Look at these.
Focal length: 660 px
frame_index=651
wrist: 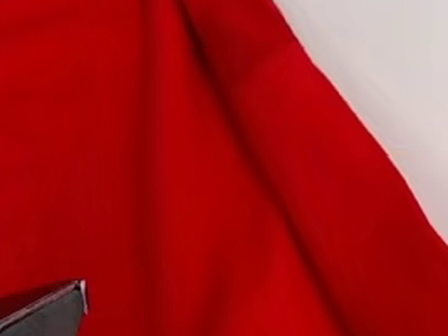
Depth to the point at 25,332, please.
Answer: 8.1 centimetres
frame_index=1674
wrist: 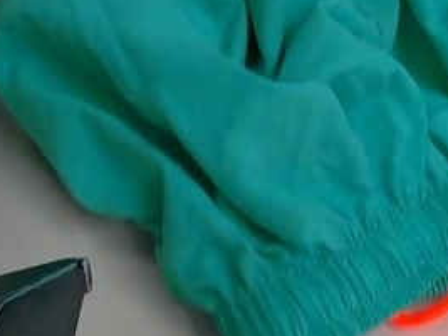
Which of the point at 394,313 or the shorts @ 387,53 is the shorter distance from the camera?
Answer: the point at 394,313
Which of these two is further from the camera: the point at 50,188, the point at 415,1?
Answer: the point at 415,1
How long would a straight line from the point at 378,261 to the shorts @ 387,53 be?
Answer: 8.2 centimetres
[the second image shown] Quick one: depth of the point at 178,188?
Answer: 17.8 centimetres
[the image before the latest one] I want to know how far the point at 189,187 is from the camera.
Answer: 19.2 centimetres
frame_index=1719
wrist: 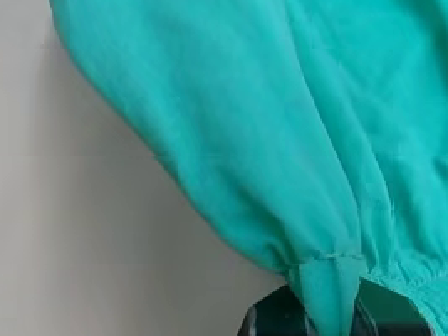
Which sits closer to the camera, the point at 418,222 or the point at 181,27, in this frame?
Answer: the point at 181,27
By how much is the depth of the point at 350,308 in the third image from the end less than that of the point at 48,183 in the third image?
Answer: 7.7 centimetres
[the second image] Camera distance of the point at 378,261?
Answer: 18.7 centimetres
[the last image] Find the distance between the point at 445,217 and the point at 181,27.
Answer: 7.0 centimetres
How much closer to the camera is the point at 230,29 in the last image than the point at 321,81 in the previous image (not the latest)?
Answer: 9.6 centimetres
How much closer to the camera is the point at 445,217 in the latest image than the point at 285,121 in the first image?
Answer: 5.5 centimetres
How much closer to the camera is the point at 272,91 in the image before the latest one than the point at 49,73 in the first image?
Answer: 3.9 centimetres
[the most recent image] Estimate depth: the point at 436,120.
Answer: 17.3 centimetres
